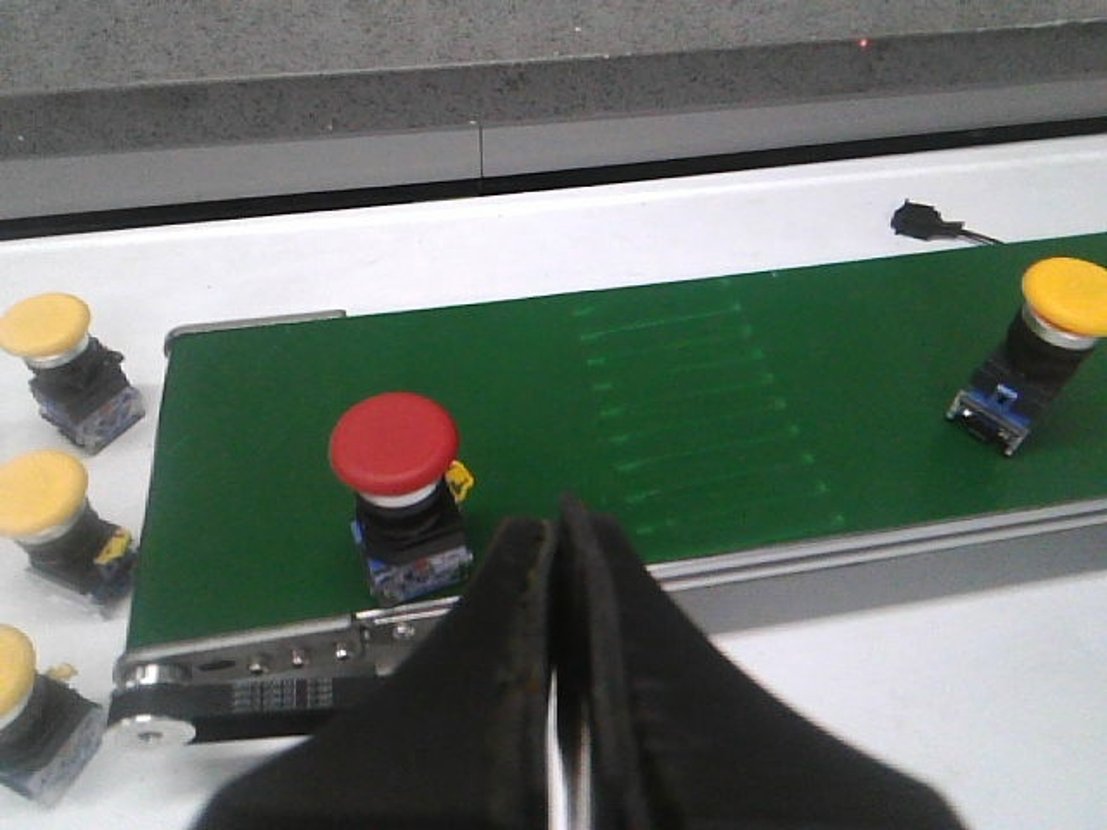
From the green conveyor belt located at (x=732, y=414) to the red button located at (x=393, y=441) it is 6.1 inches.
